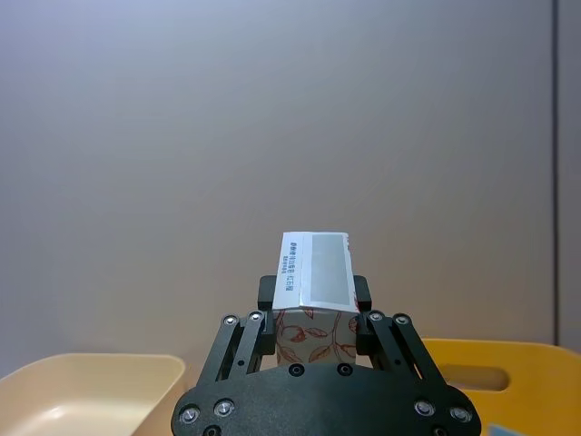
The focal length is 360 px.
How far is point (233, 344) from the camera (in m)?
0.142
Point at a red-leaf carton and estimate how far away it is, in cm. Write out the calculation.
Pixel: (315, 309)
Edge pixels: (274, 298), (355, 296)
Span in pixels = √((355 - 274)² + (298 - 296)²) = 81 px
Real span ≈ 3.4 cm
Distance = focal length · real span / span in pixels = 360 · 3.4 / 81 = 15.1 cm
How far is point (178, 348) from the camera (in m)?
0.502
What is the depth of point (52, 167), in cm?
51.8
